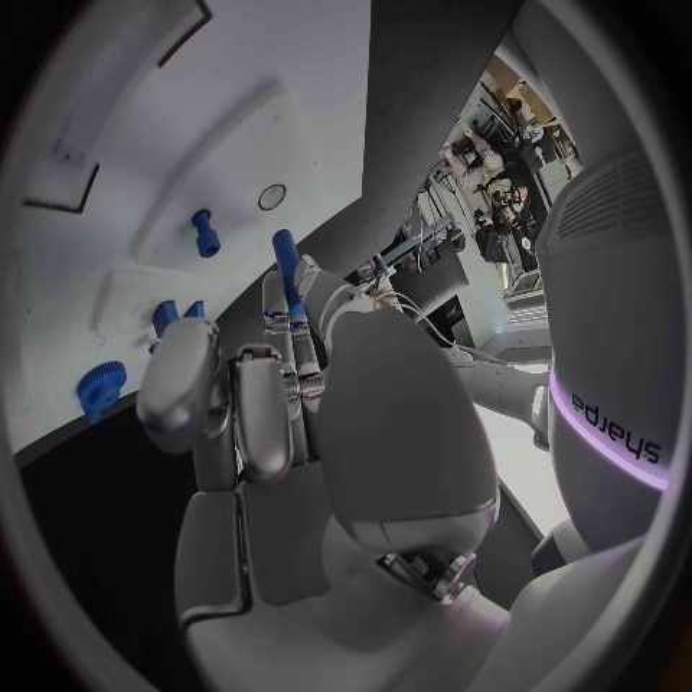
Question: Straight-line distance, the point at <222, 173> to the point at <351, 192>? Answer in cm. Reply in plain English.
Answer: About 15.2 centimetres.

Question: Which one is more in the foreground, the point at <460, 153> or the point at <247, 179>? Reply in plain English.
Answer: The point at <247, 179>.

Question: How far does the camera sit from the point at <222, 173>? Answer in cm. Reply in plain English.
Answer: The depth is 7.8 centimetres.

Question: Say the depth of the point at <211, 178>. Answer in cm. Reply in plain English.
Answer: It's 7.5 centimetres away.

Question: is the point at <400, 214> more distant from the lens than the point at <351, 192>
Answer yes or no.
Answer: Yes.

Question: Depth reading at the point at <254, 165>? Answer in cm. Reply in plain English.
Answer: Depth: 8.8 centimetres.

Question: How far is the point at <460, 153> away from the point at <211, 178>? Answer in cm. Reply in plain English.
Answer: It comes to 274.9 centimetres.

